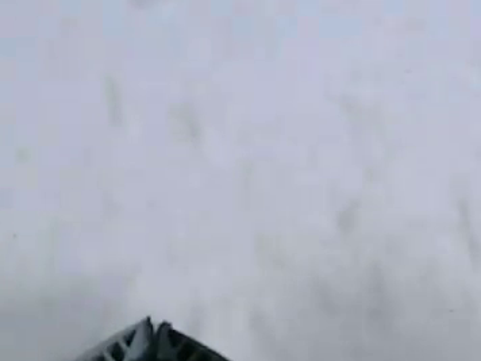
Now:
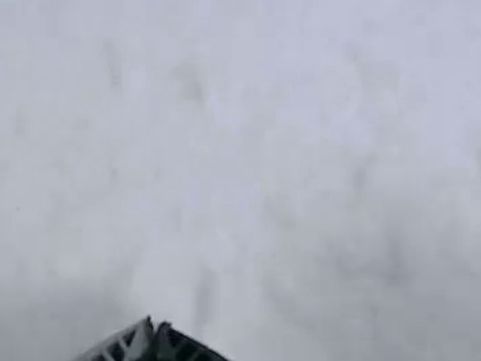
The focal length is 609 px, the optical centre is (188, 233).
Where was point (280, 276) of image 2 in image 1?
[268, 311]
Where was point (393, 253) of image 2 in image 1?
[376, 293]
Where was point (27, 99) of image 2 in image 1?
[31, 130]
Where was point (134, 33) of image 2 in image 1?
[137, 71]
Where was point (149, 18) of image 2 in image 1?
[151, 58]
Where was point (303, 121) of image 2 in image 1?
[294, 162]
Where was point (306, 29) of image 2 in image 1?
[300, 76]
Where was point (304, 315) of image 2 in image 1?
[290, 350]
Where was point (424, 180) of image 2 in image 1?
[408, 224]
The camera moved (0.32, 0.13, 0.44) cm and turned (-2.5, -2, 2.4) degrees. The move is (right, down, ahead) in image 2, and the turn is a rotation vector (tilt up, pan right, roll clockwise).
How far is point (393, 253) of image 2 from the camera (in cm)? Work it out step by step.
Match in image 1: (376, 293)
Lens distortion: small
With the camera's turn undone = (376, 293) rotated by (2.5, 2, -2.4) degrees = (401, 258)
Parallax in x = 401 - 393 = 8 px, too small to triangulate
Depth ~ 14.0 cm
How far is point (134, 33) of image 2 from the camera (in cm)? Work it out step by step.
Match in image 1: (137, 71)
Lens distortion: small
With the camera's turn undone = (137, 71) rotated by (2.5, 2, -2.4) degrees = (150, 45)
Parallax in x = 150 - 134 = 16 px
Pixels from centre = 150 - 188 = -38 px
Depth = (focal length * move right - pixels from centre * move ahead) / parallax = (609 * 0.32 - (-38) * 0.44) / 16 = (194.88 - (-16.72)) / 16 = 211.6 / 16 = 13.2 cm
